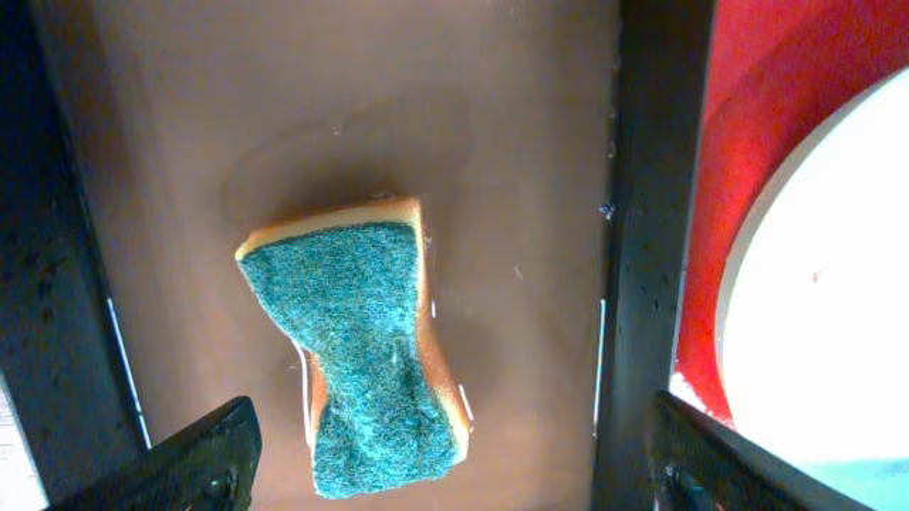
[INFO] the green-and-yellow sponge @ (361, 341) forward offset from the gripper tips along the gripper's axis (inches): 1.6
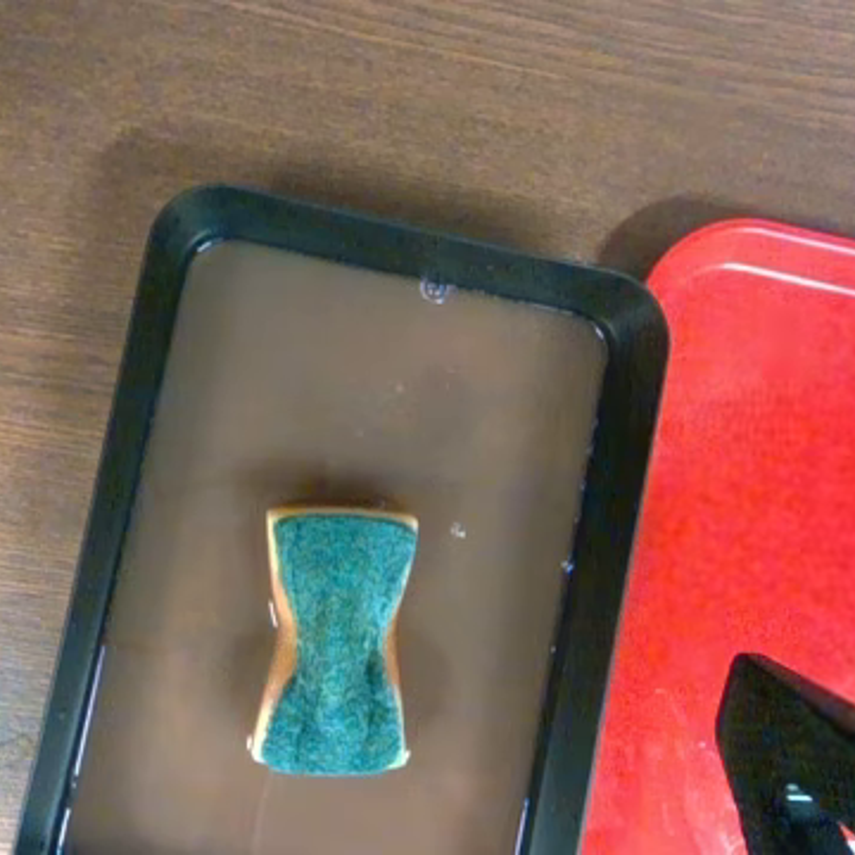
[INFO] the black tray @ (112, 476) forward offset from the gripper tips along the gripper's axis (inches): 6.5
